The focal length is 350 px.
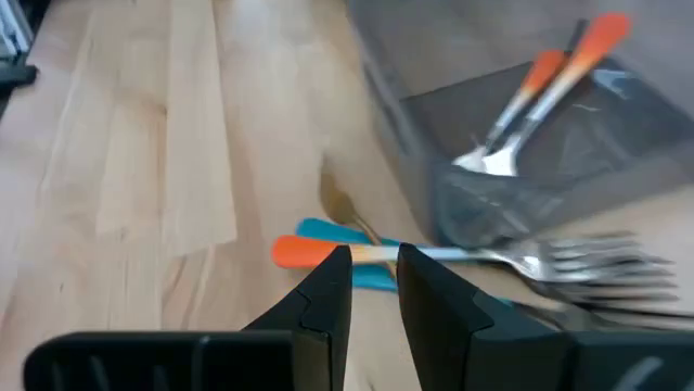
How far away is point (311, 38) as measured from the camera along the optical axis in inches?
12.34

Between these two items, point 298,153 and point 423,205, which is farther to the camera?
point 298,153

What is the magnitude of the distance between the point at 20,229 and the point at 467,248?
0.284 metres

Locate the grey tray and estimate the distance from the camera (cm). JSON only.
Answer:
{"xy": [521, 142], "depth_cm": 21.4}

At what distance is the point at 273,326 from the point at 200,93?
0.275 m

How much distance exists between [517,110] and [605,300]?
0.121m

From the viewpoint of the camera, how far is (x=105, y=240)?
22.0 cm

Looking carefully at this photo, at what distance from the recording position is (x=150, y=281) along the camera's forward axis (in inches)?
7.87

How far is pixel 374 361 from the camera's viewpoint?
163mm

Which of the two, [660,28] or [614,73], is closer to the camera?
[660,28]

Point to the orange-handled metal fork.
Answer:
(326, 252)

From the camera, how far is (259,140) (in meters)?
0.251

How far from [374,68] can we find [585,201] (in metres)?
0.173

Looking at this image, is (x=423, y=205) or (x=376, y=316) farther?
(x=423, y=205)

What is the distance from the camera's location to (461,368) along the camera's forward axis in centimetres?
6.7

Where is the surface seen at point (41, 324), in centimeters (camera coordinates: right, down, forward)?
(-16.7, 7.0, 19.4)

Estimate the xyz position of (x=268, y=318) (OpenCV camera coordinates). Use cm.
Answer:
(-1.3, 2.2, 6.3)

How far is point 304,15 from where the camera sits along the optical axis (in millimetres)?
336

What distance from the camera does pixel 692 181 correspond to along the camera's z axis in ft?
0.631
